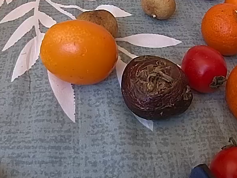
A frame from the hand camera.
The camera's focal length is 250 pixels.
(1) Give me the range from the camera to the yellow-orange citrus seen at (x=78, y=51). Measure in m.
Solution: It's about 0.13 m away.
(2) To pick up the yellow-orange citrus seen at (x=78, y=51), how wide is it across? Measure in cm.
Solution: I'd say 4 cm.
